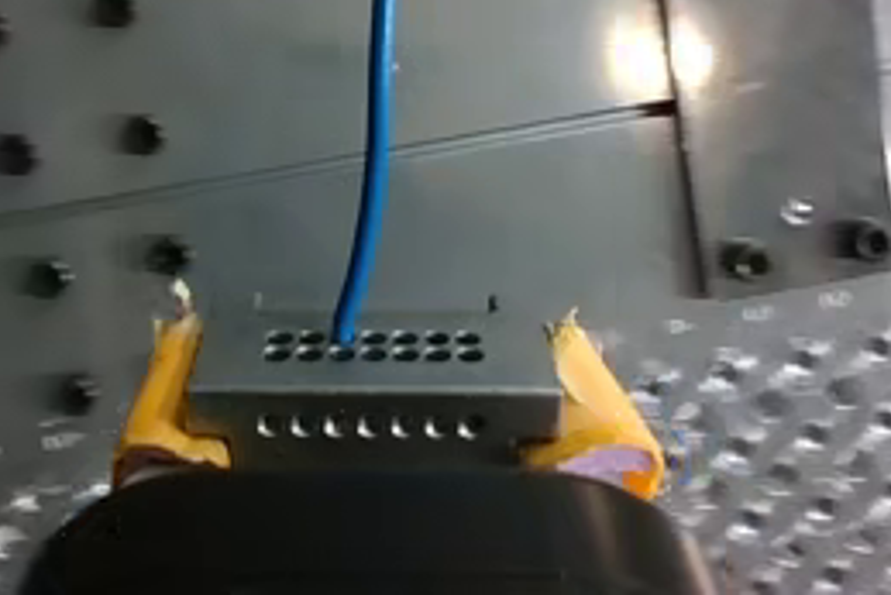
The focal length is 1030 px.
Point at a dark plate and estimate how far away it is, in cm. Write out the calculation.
Position in the image: (779, 80)
Edges: (672, 96), (880, 68)
Apparent size = sqrt((880 - 672)^2 + (96 - 68)^2) = 210 px
True size ≈ 5.1 cm
Depth = focal length * true size / apparent size = 1030 * 5.1 / 210 = 25.0 cm
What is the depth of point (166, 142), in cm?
25.1
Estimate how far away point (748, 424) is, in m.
0.269
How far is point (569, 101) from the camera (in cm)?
25.5
